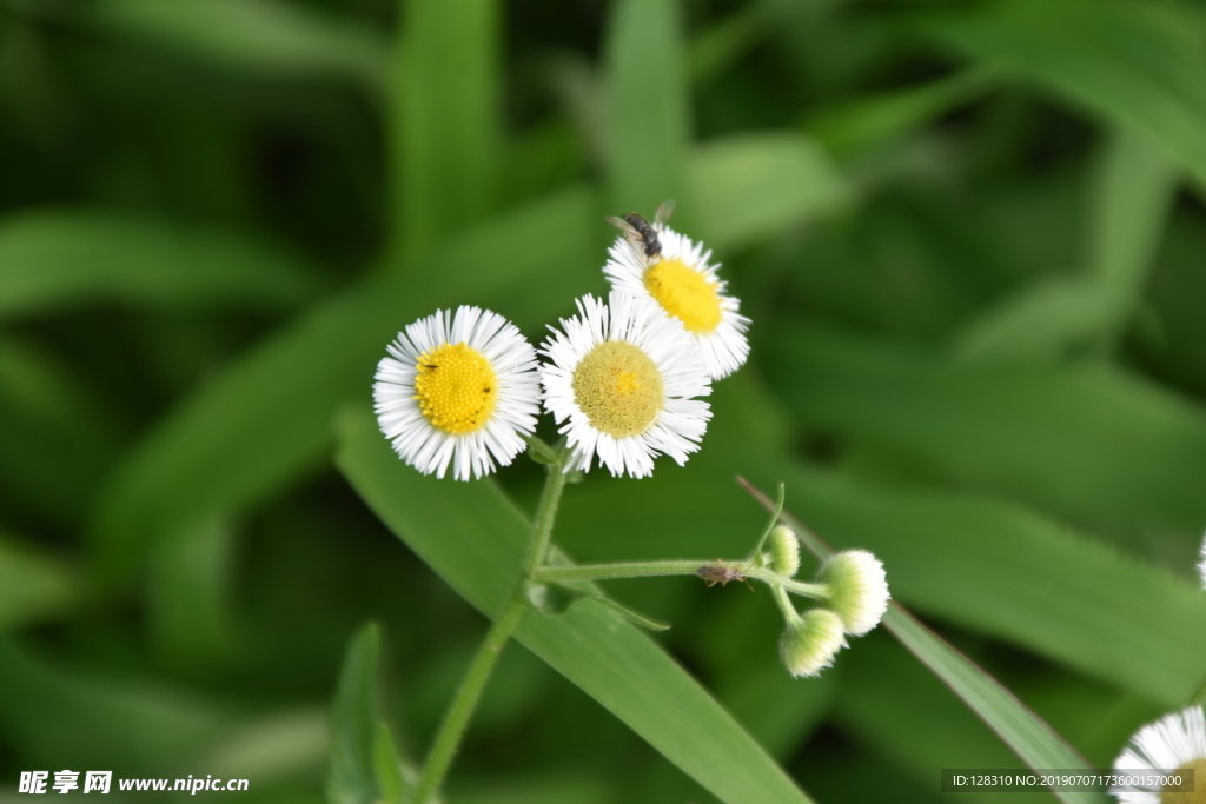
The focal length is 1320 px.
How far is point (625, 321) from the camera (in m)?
0.12
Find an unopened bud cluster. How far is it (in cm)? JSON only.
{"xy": [839, 609], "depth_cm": 11.8}
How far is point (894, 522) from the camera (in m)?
0.17
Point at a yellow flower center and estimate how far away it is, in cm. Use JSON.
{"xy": [455, 389], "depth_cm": 11.7}
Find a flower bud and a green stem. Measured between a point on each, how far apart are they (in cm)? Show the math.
Flower bud: at (856, 590), depth ≈ 11.7 cm
Green stem: at (678, 569), depth ≈ 11.5 cm
Gap across the image ≈ 1.6 cm
Depth gap = 11.7 − 11.5 = 0.2 cm
Straight-line distance = √(gap across the image² + depth gap²) = √(1.6² + 0.2²) = 1.6 cm
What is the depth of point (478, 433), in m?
0.12
